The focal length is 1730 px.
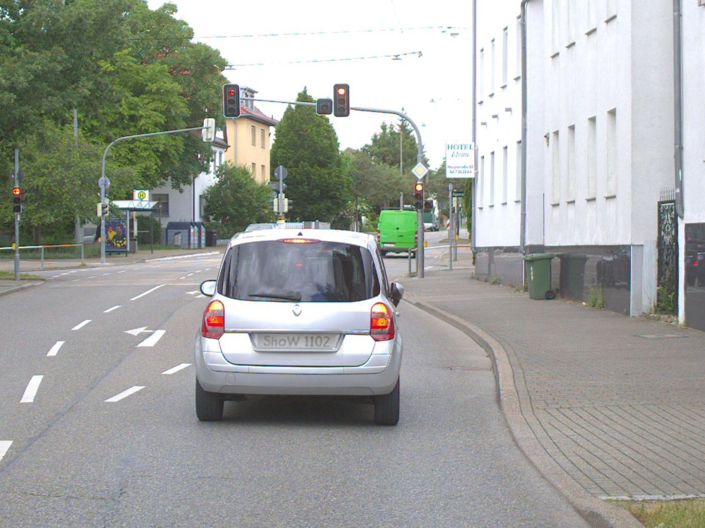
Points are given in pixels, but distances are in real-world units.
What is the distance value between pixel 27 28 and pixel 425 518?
49.8 m

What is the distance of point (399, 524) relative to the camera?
9.33 metres

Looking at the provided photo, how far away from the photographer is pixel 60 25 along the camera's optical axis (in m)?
55.5

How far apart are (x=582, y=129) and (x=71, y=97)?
25.1 m

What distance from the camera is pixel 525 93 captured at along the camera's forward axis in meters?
42.8

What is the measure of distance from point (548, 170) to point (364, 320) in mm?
27240

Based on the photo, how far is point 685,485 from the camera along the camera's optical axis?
421 inches

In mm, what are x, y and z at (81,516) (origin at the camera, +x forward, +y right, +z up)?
(9317, -1468, -1356)

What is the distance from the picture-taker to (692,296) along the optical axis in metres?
26.7

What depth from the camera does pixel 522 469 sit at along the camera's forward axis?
11.6 m

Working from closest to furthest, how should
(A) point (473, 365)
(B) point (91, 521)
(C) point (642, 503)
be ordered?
(B) point (91, 521)
(C) point (642, 503)
(A) point (473, 365)

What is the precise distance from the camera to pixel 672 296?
27387 millimetres

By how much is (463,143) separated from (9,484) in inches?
1544

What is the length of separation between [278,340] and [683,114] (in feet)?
53.7

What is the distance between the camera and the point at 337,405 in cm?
1383

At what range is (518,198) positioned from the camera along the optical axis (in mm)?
44032

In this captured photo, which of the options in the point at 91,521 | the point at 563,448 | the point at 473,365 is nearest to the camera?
the point at 91,521

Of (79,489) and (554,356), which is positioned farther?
(554,356)

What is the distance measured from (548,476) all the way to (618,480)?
473 mm

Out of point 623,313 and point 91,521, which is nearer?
point 91,521

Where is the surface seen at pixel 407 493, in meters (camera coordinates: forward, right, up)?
(10.42, 0.33, -1.38)

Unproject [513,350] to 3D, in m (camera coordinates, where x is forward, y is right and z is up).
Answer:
(21.91, 2.03, -1.08)

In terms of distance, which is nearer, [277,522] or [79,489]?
[277,522]
